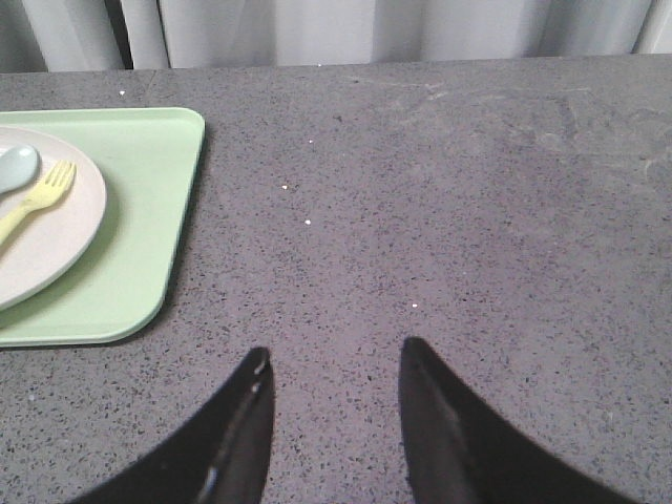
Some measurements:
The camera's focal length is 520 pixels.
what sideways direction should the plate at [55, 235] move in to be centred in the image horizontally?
right

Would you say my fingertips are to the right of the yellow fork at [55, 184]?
yep

